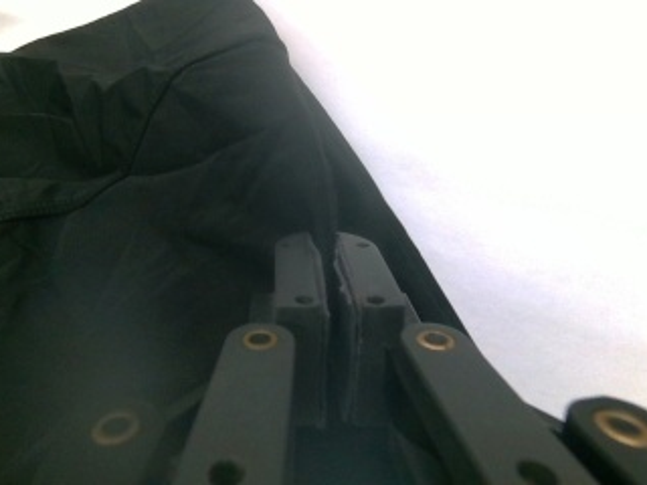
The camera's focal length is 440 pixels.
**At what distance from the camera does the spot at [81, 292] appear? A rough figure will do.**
155mm

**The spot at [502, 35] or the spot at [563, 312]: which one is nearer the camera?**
the spot at [563, 312]

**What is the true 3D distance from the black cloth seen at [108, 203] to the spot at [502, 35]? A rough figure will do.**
195mm

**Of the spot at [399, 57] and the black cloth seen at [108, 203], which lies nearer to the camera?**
the black cloth seen at [108, 203]

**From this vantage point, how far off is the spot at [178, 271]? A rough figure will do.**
155mm

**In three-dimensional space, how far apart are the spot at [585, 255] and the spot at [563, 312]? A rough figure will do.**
23mm

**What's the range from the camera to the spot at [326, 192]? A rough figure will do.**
146mm

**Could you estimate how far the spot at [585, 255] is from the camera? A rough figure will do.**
155mm

